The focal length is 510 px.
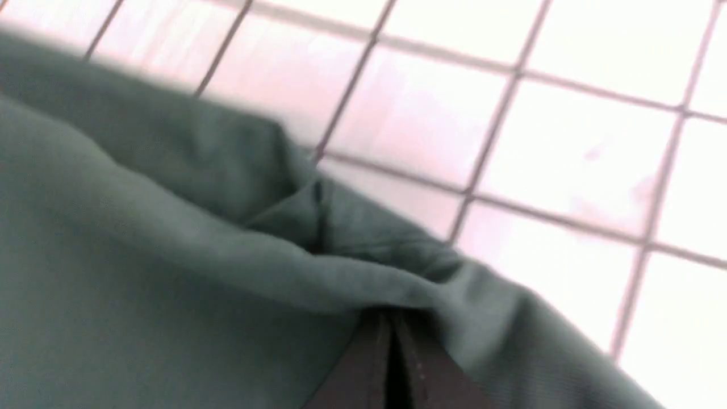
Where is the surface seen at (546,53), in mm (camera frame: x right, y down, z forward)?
(53, -50, 160)

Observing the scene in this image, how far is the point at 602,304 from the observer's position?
132 millimetres

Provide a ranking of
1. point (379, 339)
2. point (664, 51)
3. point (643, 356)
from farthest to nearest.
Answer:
point (664, 51), point (643, 356), point (379, 339)

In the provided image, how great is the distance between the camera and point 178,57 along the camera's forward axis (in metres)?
0.177

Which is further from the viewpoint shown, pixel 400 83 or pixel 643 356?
pixel 400 83

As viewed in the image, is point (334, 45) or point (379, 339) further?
point (334, 45)

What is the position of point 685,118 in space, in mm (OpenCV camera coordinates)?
(88, -27, 147)

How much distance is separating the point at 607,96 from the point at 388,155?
0.067 metres

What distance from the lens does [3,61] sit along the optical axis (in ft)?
0.572

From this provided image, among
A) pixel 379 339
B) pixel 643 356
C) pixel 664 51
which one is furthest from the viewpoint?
pixel 664 51

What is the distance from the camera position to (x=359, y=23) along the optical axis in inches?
6.79

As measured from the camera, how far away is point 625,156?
0.145 meters

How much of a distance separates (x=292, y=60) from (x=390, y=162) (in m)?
0.051

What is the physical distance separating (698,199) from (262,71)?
0.441 ft

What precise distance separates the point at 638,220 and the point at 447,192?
0.166 feet

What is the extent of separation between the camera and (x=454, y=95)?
0.159m

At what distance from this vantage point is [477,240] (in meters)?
0.142

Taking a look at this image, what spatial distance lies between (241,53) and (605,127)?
0.118 meters

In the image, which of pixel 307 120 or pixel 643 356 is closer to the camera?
pixel 643 356

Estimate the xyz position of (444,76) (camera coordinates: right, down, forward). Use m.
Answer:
(0.022, -0.043, 0.162)

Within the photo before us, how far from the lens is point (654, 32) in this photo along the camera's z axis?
157 mm

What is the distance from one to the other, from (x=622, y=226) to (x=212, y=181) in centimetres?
11.6

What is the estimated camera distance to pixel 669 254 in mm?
134
